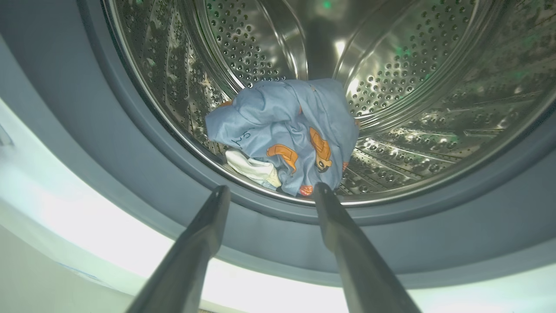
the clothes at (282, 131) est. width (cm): 10.7
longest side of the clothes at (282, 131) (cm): 15.8
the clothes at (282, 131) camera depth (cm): 20.1
